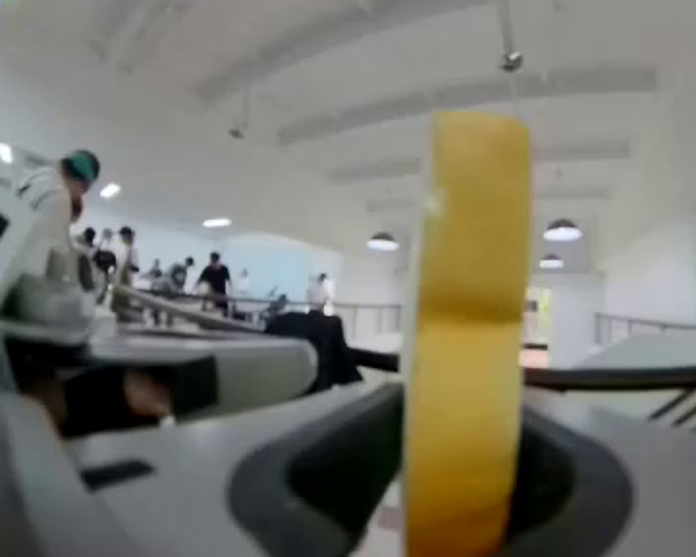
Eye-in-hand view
depth of the point at (251, 371) -> 0.12 m
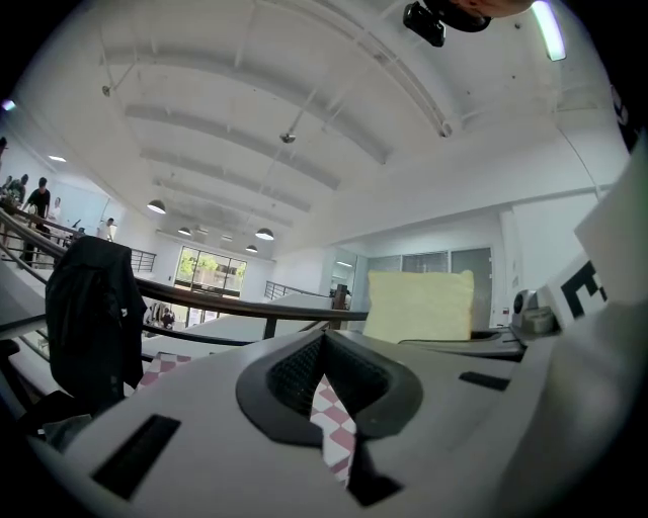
depth of the point at (373, 198) -> 2.67 m
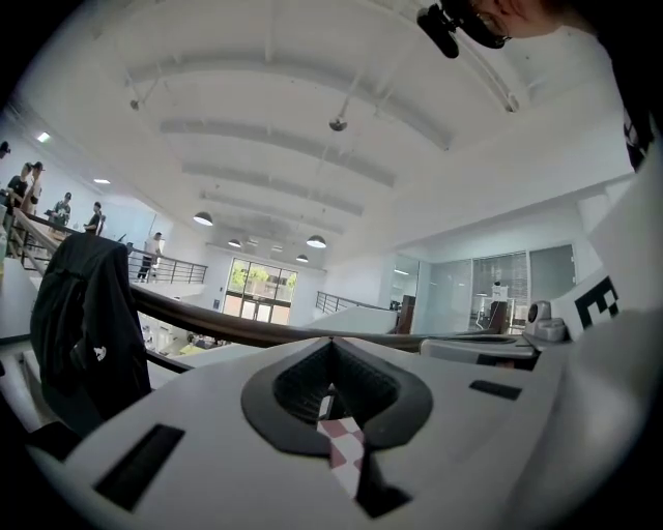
depth of the point at (369, 156) -> 2.67 m
